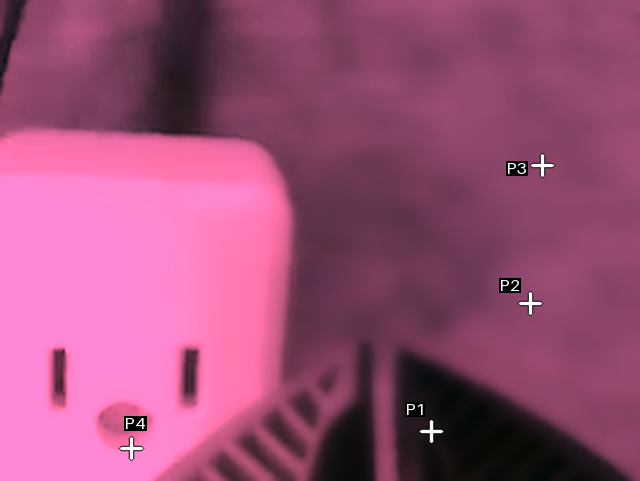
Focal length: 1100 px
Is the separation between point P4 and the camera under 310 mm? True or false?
true
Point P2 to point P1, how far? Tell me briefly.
Measured in 3D, the distance from point P2 to point P1 is 47 mm.
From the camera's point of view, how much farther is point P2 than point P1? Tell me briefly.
Taking point P1 as the reference, point P2 is farther away by 42 mm.
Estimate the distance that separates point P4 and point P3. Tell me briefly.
The segment joining point P4 and point P3 has a length of 62 mm.
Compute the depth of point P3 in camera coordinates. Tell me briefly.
The range from the camera to point P3 is 143 mm.
